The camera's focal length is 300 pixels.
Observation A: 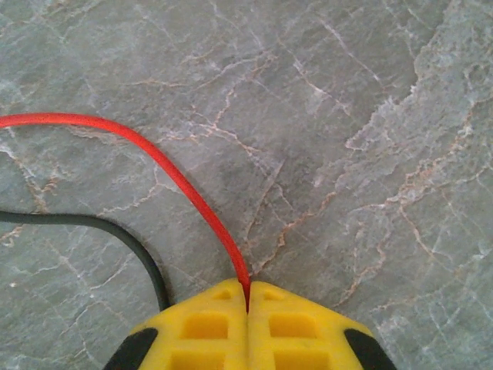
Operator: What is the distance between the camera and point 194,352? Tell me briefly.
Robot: From the viewpoint of this photo, point 194,352 is 5.8 cm away.
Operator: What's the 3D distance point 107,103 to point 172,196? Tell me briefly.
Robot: Measured in 3D, the distance from point 107,103 to point 172,196 is 3.7 cm.
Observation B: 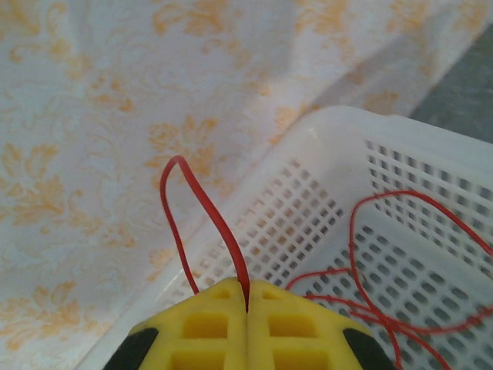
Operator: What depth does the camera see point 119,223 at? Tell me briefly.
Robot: Point 119,223 is at a depth of 19.9 cm.
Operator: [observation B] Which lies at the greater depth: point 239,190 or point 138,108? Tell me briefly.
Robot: Of point 239,190 and point 138,108, the more remote from the camera is point 239,190.
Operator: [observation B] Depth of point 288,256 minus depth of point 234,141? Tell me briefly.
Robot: Point 288,256 is more remote from the camera than point 234,141 by 5.0 cm.
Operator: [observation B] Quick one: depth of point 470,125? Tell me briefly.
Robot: The z-distance from the camera to point 470,125 is 26.6 cm.
